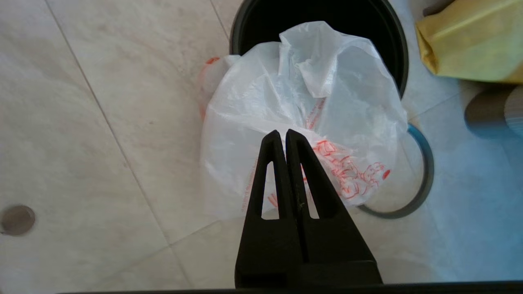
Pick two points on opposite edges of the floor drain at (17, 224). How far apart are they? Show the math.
Actual size: about 6.0 cm
Edge pixels: (17, 203), (17, 236)
Apparent size = 236 - 203 = 33 px
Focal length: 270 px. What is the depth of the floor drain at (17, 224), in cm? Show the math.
Depth = focal length * actual size / apparent size = 270 * 6.0 / 33 = 49.1 cm
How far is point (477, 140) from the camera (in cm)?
74.1
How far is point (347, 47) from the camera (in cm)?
28.3
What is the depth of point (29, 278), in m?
0.508
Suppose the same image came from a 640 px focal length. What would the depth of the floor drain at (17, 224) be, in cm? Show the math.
Depth = focal length * actual size / apparent size = 640 * 6.0 / 33 = 116.4 cm
